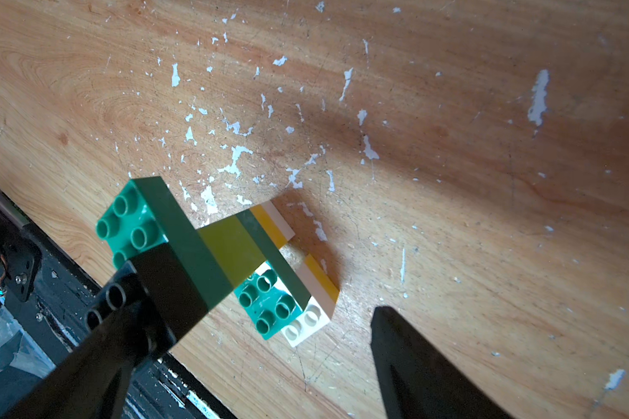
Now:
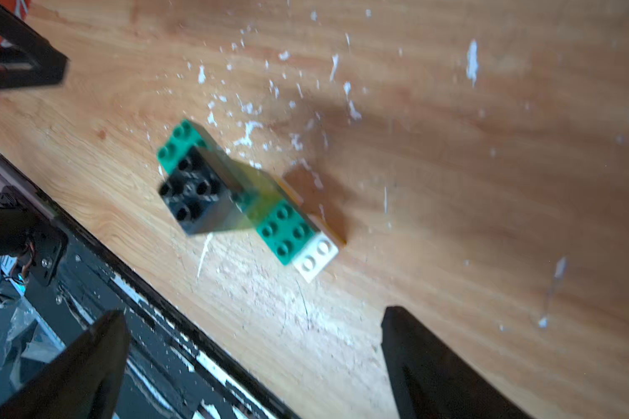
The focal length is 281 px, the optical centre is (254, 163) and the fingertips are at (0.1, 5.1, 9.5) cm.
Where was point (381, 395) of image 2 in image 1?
out of view
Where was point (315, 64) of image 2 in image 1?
[321, 77]
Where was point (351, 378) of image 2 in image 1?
out of view
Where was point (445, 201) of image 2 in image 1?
[478, 280]
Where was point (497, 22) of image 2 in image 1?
[584, 45]
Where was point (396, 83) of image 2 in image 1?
[427, 118]
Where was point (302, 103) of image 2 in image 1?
[302, 130]
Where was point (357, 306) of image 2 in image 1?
[359, 378]
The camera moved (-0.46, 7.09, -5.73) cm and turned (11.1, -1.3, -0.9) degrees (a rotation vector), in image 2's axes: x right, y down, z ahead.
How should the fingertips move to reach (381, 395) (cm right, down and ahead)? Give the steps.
In image 1: out of view, so can't triangulate
Depth by eye ≈ 20.4 cm
Right of the camera ≈ 9.3 cm
Down from the camera ≈ 15.8 cm
From the fingertips = (right, down, depth) - fingertips = (9.3, 15.8, 20.4) - (0.1, 5.1, 9.5) = (9.2, 10.7, 10.9) cm
Would closing now pinch that exact spot? no
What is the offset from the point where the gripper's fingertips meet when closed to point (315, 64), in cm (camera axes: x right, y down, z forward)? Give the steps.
In image 1: (321, 77)
Lens distortion: small
With the camera's turn undone = (321, 77) rotated by (-11.1, 1.3, 0.9) degrees = (326, 135)
Parallax in y = 135 - 64 = 71 px
Pixels from centre = 135 - 163 = -28 px
Depth = (focal length × move down - pixels from centre × move ahead) / parallax = (281 × 7.09 - (-28) × (-5.73)) / 71 = (1992.29 - 160.44) / 71 = 1831.85 / 71 = 25.8 cm
Right of the camera ≈ 5.7 cm
Down from the camera ≈ -8.5 cm
From the fingertips = (right, down, depth) - fingertips = (5.7, -8.5, 25.8) - (0.1, 5.1, 9.5) = (5.6, -13.6, 16.3) cm
Would closing now pinch that exact spot? no
